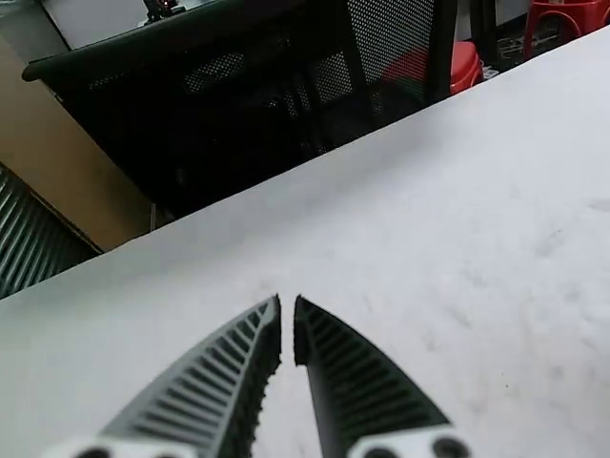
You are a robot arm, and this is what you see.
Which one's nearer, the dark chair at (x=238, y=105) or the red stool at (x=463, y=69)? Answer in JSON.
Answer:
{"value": "dark chair"}
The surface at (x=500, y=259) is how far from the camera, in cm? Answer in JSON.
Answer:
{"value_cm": 30.8}
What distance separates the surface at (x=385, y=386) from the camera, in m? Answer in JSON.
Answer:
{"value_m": 0.095}
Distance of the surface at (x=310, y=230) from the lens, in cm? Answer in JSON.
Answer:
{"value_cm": 40.5}
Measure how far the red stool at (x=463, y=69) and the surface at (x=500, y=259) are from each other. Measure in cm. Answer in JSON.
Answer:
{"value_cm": 123.2}
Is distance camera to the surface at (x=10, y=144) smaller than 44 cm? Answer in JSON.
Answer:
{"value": false}
